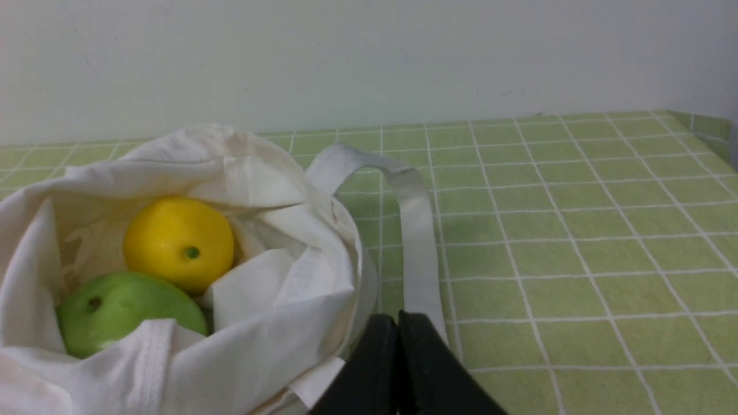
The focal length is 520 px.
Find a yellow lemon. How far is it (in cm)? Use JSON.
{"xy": [179, 241], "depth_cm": 29.4}
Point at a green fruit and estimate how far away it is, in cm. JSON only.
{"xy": [124, 308], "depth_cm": 25.1}
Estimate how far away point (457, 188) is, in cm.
47.1
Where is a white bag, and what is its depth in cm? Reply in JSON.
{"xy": [276, 322], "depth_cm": 23.5}
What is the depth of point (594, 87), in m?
0.567
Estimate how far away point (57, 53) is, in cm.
53.3
